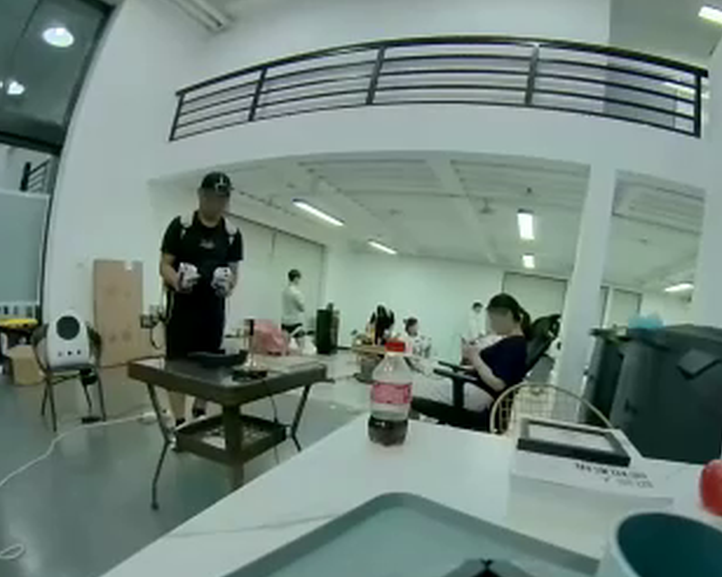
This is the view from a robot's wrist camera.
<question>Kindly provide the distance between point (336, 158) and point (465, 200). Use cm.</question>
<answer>156.0cm</answer>
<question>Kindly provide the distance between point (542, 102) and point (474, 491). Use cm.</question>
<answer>342.2cm</answer>
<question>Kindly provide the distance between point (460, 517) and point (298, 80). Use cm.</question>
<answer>463.9cm</answer>
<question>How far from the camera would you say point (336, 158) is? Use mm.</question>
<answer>3618mm</answer>
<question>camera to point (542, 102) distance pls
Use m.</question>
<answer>2.827m</answer>
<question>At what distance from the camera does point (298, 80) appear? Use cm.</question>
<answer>407.6cm</answer>
